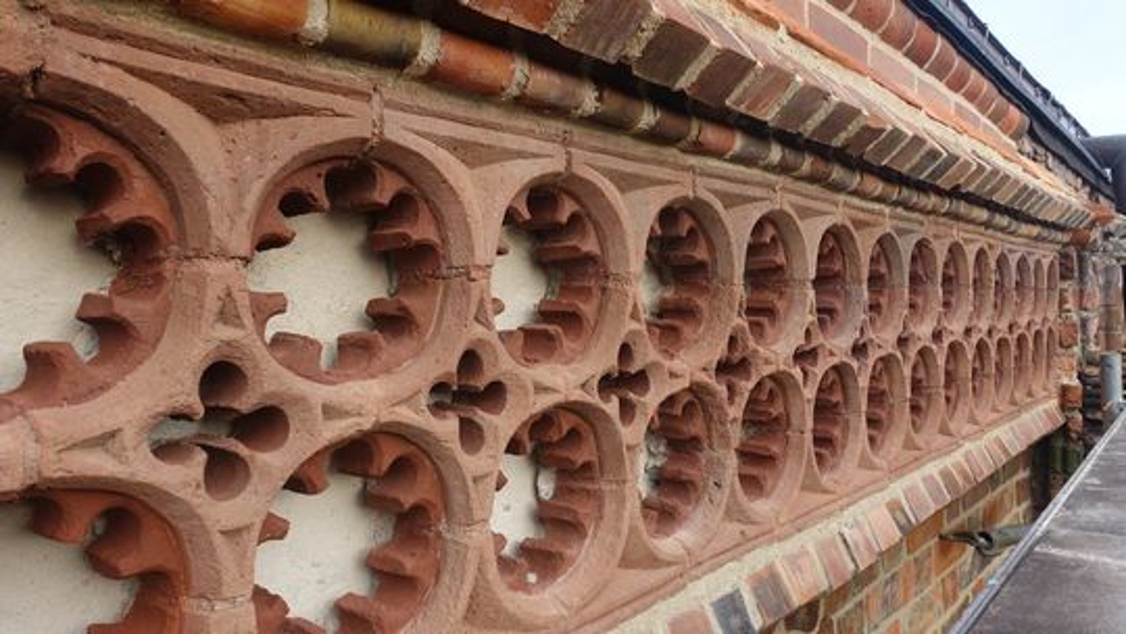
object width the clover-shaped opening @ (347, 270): 0.20 meters
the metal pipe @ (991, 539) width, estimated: 0.06 meters
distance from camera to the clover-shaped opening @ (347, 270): 1.28 meters
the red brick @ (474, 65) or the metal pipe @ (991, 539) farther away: the metal pipe
